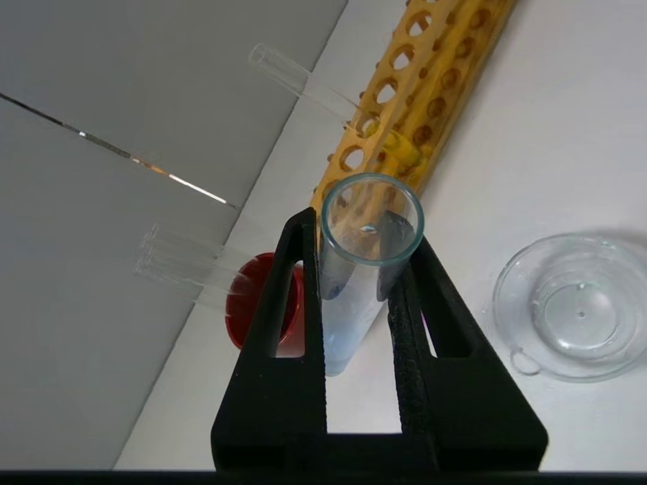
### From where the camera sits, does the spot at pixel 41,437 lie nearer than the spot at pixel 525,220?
no

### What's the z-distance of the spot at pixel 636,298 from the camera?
about 276 millimetres

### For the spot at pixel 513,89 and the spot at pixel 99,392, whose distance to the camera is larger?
the spot at pixel 99,392

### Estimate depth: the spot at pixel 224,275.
about 517 millimetres

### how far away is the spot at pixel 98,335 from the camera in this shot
about 467 millimetres

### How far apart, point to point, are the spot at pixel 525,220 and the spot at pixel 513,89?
about 118 millimetres

